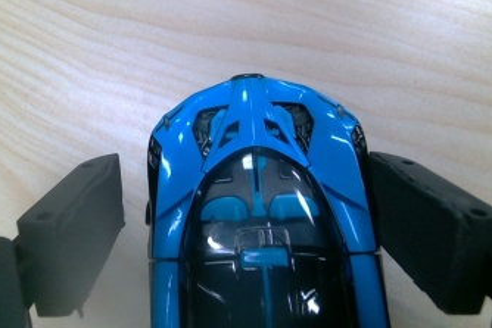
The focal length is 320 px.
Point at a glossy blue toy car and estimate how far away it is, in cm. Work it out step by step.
Pixel: (264, 250)
Opposite edges: (149, 201), (367, 200)
Apparent span = sqrt((367 - 149)^2 + (201 - 200)^2) = 218 px
Real span ≈ 5.2 cm
Depth = focal length * real span / apparent span = 320 * 5.2 / 218 = 7.6 cm
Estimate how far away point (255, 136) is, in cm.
7.9
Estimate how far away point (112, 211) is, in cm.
8.9
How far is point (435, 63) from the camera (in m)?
0.127
